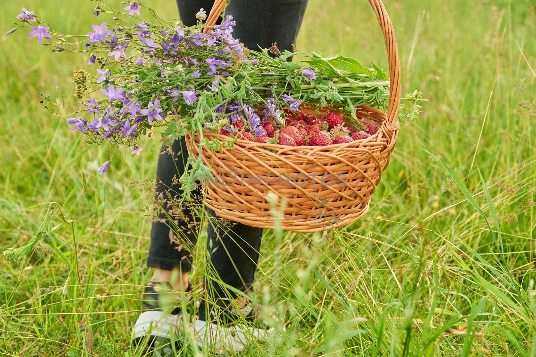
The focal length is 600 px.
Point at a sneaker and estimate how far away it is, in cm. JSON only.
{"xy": [232, 330], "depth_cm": 105.8}
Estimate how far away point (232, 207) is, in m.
0.921
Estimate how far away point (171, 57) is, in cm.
94.1
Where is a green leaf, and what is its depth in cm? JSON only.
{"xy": [349, 65], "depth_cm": 105.1}
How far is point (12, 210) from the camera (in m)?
1.426
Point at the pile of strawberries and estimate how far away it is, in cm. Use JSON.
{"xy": [307, 130], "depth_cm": 100.8}
